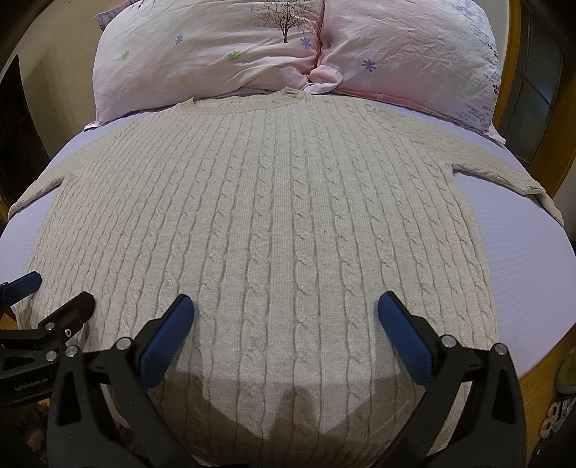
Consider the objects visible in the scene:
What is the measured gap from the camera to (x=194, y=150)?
224 mm

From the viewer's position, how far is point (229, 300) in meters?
0.133

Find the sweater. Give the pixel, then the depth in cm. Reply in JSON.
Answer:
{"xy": [462, 258], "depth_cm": 15.0}

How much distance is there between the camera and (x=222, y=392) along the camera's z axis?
0.100m

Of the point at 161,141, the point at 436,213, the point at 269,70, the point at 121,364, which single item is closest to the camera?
the point at 121,364

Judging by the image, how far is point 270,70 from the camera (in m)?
0.302

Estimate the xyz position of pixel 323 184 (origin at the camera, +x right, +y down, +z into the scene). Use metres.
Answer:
(0.033, -0.047, 0.194)

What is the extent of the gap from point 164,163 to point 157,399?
0.226m

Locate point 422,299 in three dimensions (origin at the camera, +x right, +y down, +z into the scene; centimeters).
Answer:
(9.9, 4.6, 13.3)

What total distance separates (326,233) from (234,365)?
0.367ft

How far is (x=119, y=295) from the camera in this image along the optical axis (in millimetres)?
124

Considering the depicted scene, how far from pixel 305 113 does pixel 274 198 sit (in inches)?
6.88

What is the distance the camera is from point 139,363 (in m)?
0.060

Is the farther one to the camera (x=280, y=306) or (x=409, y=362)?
(x=280, y=306)

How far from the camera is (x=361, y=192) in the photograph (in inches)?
7.53

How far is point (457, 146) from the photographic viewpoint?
0.262m

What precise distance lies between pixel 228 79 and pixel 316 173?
282mm

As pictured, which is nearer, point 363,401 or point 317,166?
point 363,401
